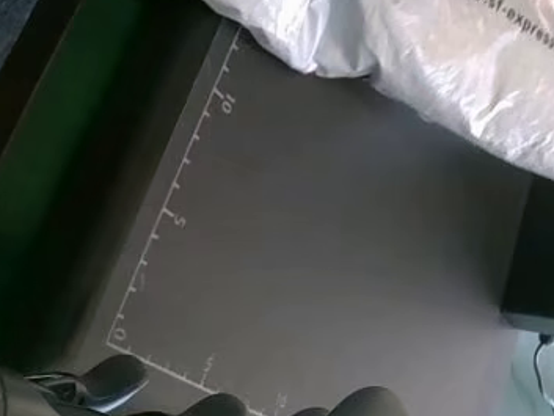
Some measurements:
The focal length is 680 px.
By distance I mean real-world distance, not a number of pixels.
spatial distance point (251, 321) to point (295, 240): 4.0 centimetres
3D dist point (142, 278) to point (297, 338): 9.1 centimetres
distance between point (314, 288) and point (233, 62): 10.4 centimetres
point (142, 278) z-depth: 22.1 centimetres
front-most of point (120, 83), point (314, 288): point (120, 83)
